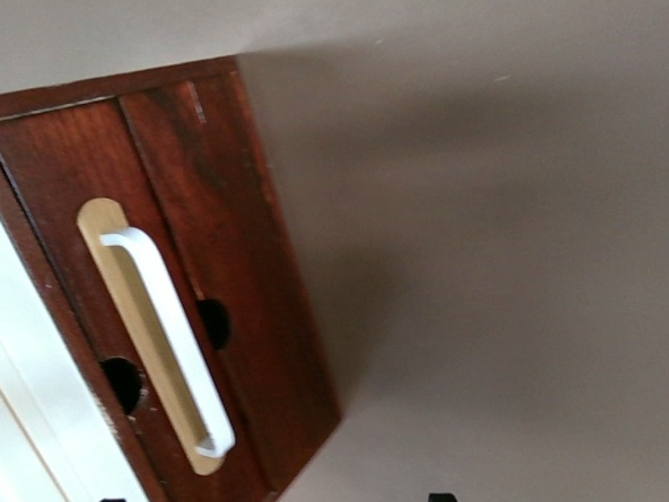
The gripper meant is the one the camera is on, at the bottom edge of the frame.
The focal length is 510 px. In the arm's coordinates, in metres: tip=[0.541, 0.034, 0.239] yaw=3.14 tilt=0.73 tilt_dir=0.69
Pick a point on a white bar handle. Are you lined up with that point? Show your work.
White bar handle: at (132, 239)
Going straight down, the gripper lands at: (501, 221)
Offset right in the image ≈ -0.166 m
Offset up in the image ≈ 0.007 m (as if seen from straight overhead; perspective puts the point's pixel below the landing spot)
Image right, in the arm's axes = (cos(yaw), sin(yaw)) = (cos(3.14), sin(3.14)) = (-1.000, 0.002)
Image up, in the arm's axes = (-sin(yaw), cos(yaw)) = (-0.002, -1.000)
Move = offset right × image right + offset up × image up = -0.166 × (-1.000, 0.002) + 0.007 × (-0.002, -1.000) = (0.166, -0.007) m
New position = tip + move = (0.541, 0.034) + (0.166, -0.007) = (0.707, 0.027) m
Distance to move = √(0.166² + (-0.007)²) = 0.166 m
Lined up (within 0.02 m)? 0.166 ≥ 0.02, so no
